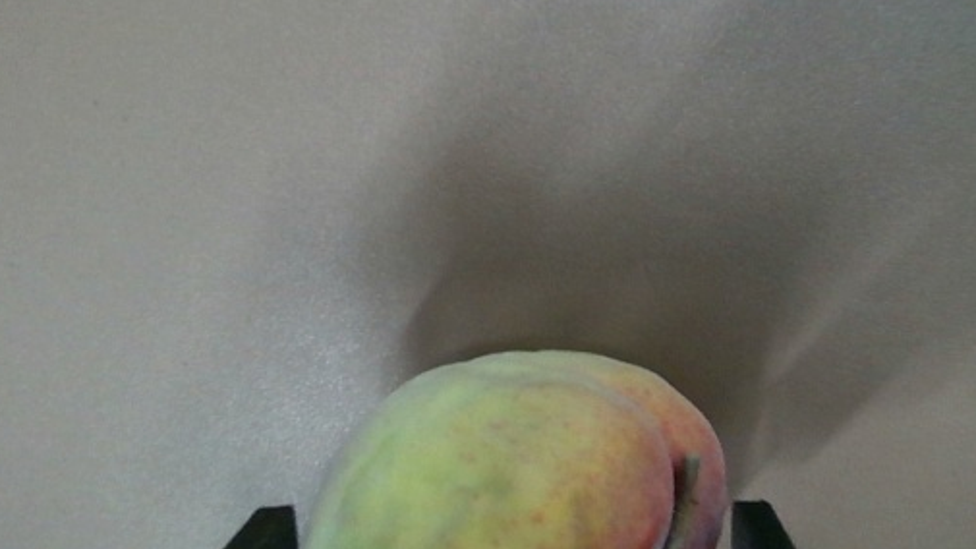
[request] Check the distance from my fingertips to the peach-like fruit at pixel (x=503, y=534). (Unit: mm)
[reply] Something like 62 mm.
